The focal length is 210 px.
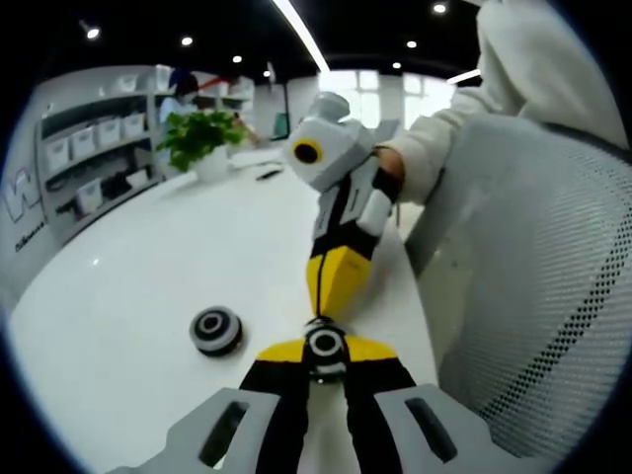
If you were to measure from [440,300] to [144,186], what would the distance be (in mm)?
2684

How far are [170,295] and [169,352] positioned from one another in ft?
0.260

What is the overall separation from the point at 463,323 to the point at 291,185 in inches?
18.90

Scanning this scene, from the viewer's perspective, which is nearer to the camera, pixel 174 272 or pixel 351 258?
pixel 351 258

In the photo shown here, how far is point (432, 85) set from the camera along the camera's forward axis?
3475 millimetres

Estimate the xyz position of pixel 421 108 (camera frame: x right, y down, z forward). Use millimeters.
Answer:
(2394, -3223, 3844)

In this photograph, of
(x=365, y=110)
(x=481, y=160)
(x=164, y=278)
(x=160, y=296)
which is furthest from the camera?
(x=365, y=110)

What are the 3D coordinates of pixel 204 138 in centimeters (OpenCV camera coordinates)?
(-40.5, -36.2, 58.4)

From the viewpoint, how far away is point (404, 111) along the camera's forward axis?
13.064ft

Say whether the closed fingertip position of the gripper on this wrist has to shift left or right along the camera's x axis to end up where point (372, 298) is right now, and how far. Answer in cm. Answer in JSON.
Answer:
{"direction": "right", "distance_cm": 4.3}

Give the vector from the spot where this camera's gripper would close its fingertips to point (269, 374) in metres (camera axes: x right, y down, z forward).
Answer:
(-0.024, -0.006, -0.046)

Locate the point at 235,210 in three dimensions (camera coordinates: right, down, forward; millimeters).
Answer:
(-171, -64, 391)

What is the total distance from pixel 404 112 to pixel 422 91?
0.790 m

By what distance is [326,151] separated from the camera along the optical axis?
17.1 centimetres

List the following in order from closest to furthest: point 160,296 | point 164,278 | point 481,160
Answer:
point 481,160 → point 160,296 → point 164,278

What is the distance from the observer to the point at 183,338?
139mm

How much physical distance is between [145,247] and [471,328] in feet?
1.560

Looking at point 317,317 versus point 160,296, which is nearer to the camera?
point 317,317

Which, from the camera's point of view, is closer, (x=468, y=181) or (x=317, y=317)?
(x=317, y=317)

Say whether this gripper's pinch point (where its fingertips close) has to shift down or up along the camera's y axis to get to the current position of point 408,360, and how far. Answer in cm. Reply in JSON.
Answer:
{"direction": "down", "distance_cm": 2.5}

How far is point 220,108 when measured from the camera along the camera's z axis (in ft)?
8.854

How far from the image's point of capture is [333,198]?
19.8cm

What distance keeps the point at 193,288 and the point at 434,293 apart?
256 mm

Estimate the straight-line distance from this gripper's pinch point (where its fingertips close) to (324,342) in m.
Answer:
0.012

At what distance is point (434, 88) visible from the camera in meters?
3.498

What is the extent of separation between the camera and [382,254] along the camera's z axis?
0.777 ft

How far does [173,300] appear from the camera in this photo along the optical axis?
17.8 cm
